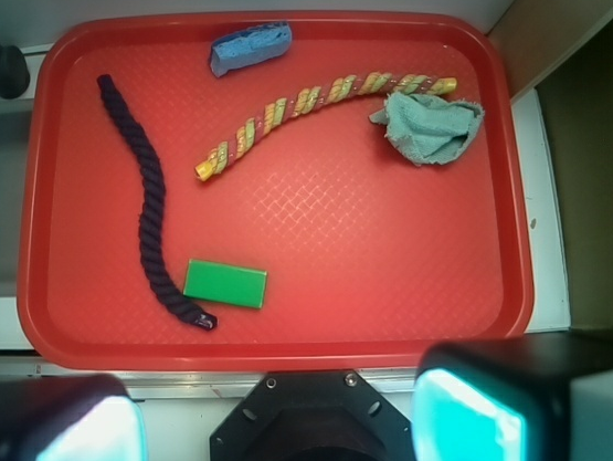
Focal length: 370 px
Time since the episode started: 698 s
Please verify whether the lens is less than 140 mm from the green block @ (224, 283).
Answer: no
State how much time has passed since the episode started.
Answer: 698 s
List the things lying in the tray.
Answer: The tray holds a dark rope, a multicolored twisted rope, a rolled blue cloth-like item, a crumpled teal cloth and a green block.
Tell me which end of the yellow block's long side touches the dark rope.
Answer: There is no yellow block; the block near the dark rope is green.
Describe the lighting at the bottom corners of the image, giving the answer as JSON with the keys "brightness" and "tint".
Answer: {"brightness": "very bright, glowing", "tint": "cyan"}
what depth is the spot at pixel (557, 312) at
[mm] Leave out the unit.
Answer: 325
